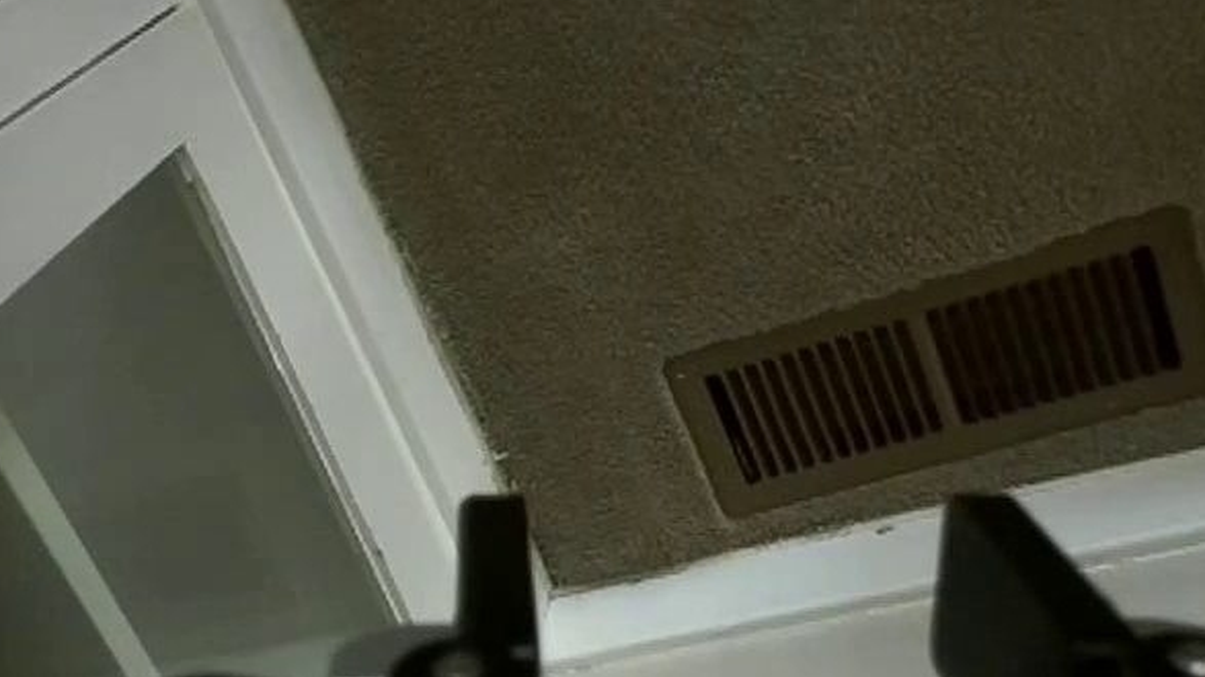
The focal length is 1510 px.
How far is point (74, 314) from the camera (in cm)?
79.9
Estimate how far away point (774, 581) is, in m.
1.032
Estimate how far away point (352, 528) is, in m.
0.981
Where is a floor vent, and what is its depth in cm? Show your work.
Location: (1058, 339)
Opposite edges: (691, 432), (1204, 296)
Size in the image = sqrt((1204 - 691)^2 + (432 - 296)^2) = 531 px
Real size ≈ 32.9 cm
Depth = focal length * real size / size in the image = 1510 * 32.9 / 531 = 93.6 cm
